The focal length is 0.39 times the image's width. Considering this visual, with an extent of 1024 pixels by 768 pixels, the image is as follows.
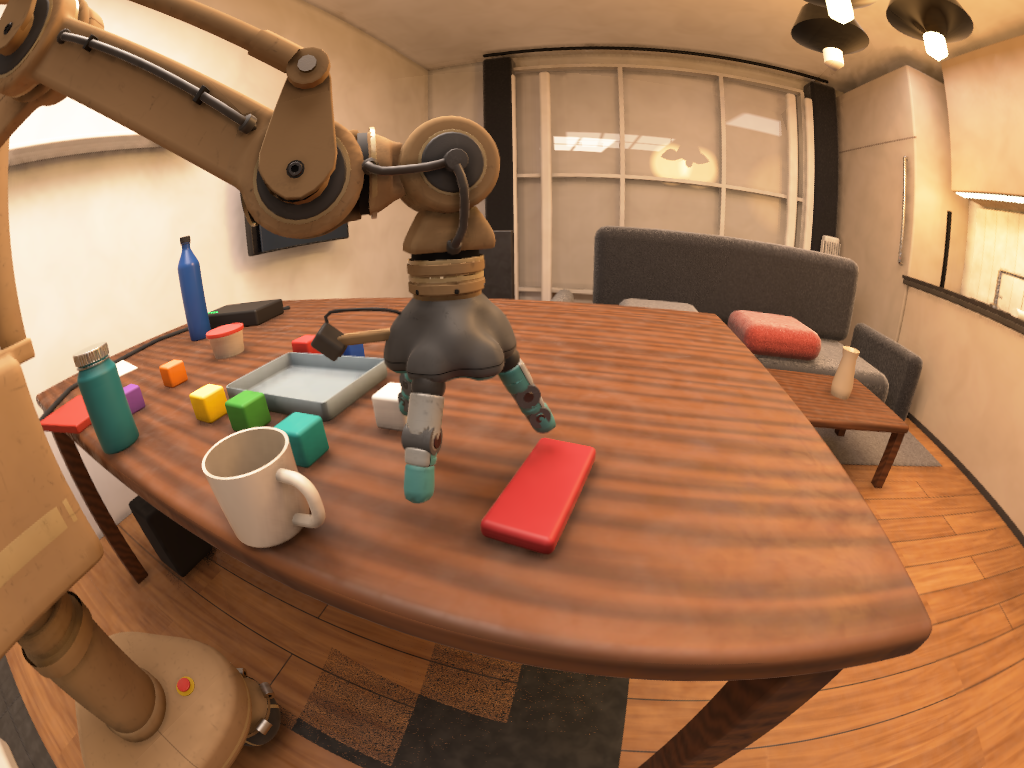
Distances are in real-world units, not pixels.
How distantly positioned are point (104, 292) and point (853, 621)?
2156 mm

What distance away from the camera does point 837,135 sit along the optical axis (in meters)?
2.314

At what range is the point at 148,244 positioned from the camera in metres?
1.166

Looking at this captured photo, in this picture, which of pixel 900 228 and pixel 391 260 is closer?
pixel 900 228

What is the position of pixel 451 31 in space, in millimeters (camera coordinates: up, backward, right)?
(2913, -2359, -500)

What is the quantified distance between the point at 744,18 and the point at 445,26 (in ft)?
7.566

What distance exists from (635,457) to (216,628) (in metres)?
1.250

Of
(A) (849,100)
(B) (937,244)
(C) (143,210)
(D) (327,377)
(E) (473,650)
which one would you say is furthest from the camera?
(A) (849,100)

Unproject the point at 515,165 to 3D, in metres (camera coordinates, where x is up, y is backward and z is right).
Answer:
(2.030, -3.325, 0.033)

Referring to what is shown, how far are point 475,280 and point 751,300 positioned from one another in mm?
2624

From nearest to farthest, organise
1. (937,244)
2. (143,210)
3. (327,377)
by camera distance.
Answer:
1. (327,377)
2. (143,210)
3. (937,244)

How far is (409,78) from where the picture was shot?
9.646ft

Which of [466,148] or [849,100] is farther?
[849,100]

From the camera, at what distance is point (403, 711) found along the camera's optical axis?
0.678 meters

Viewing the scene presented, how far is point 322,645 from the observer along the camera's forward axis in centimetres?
82.1

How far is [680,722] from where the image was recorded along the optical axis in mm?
618

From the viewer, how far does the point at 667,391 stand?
1.763 feet

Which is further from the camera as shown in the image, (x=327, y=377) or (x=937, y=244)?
(x=937, y=244)

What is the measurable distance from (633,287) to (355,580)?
2530 mm

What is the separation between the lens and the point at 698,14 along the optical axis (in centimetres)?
177.5

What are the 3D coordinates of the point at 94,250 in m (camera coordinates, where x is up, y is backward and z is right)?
(0.538, -0.901, -1.683)

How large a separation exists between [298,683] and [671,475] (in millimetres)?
1016

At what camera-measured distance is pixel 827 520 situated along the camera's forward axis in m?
0.271
